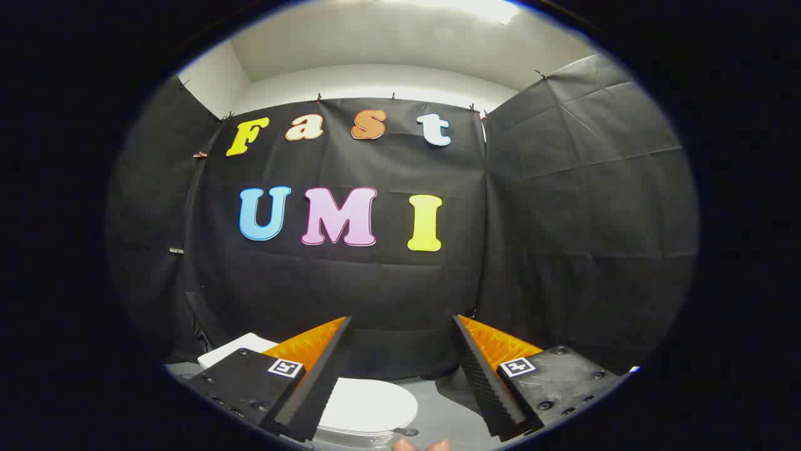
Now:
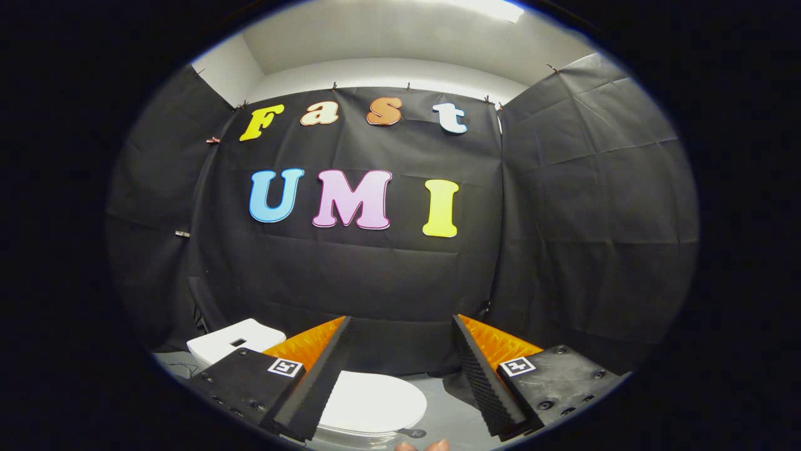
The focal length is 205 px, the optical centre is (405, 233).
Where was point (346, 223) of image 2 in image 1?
[334, 240]
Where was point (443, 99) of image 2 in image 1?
[428, 109]
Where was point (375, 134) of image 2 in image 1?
[359, 150]
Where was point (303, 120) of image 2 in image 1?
[288, 135]
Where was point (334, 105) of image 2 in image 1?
[318, 118]
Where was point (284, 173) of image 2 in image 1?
[271, 191]
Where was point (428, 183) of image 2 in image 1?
[412, 198]
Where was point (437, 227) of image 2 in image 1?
[421, 241]
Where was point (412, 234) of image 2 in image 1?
[398, 249]
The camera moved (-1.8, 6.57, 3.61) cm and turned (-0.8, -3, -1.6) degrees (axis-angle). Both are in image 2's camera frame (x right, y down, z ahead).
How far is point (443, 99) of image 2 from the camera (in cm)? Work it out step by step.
Same point in image 1: (428, 109)
Lens distortion: too large to triangulate
Estimated depth ≈ 101.7 cm
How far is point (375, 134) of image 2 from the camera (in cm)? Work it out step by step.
Same point in image 1: (359, 150)
Lens distortion: too large to triangulate
Estimated depth ≈ 95.4 cm
